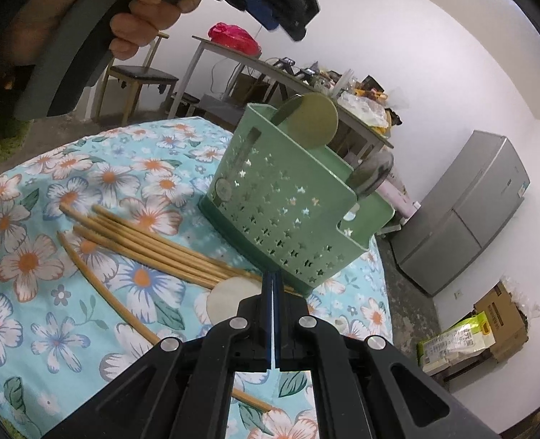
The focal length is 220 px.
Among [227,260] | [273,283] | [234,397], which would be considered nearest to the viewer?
[273,283]

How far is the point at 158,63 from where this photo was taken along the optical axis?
1218 mm

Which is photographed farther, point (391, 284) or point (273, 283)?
point (391, 284)

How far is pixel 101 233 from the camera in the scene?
0.525 feet

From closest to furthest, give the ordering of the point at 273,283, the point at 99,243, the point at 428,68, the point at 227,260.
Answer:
the point at 273,283, the point at 99,243, the point at 227,260, the point at 428,68

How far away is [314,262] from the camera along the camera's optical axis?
0.23 meters

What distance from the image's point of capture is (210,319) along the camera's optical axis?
0.17 meters

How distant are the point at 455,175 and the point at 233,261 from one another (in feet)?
7.52

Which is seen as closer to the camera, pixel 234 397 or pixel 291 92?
pixel 234 397

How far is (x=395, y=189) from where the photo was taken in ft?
5.90

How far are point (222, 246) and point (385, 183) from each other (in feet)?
6.22

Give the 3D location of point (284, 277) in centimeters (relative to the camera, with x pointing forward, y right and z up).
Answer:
(25.4, 1.7, -6.8)

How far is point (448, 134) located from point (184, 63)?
102.36 inches

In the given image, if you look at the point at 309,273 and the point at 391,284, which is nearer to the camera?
the point at 309,273

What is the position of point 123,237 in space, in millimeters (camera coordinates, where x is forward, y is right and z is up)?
(171, -136, -15)

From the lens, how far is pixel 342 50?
1.65m

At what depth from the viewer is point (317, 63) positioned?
1.56 meters

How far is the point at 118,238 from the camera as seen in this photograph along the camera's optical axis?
6.58 inches

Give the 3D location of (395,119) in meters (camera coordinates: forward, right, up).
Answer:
(1.638, 1.138, 0.921)

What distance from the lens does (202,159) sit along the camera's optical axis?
0.34 metres

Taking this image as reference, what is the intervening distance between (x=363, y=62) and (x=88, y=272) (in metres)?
2.45

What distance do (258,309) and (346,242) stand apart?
145 millimetres

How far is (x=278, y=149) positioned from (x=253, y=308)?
14.5 cm
